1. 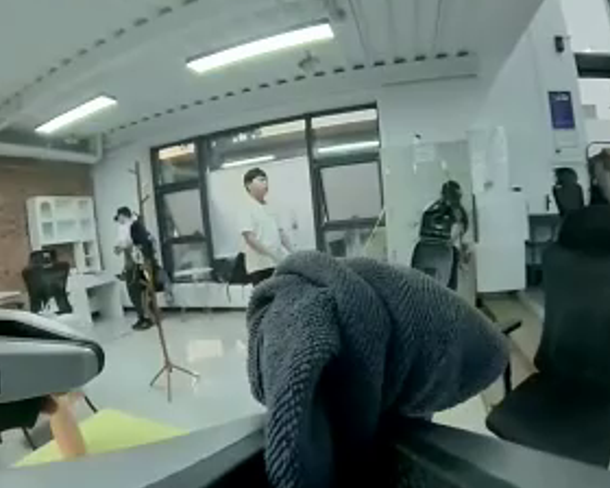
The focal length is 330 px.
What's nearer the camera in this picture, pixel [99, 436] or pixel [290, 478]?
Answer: Pixel [290, 478]
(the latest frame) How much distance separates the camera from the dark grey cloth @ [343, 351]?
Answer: 3.2 inches
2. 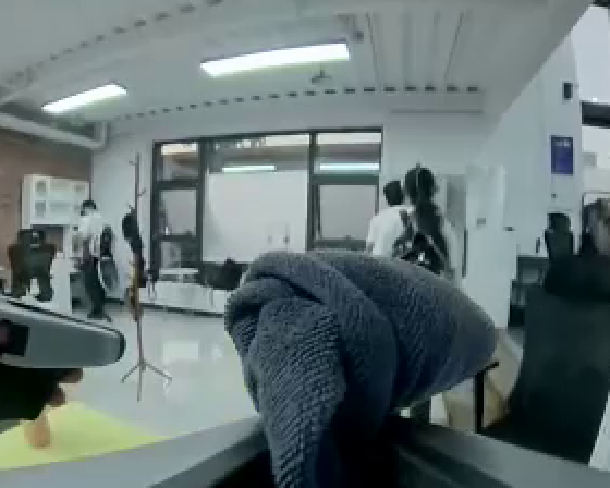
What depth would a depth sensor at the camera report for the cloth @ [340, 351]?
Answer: 2.9 inches
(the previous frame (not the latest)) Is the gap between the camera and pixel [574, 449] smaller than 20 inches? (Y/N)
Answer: N
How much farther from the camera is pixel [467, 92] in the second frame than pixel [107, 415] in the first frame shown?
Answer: 104.5 inches
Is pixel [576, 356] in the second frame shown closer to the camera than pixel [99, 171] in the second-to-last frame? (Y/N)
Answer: Y
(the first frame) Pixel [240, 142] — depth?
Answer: 173.4 inches
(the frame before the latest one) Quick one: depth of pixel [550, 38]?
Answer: 113.4 inches
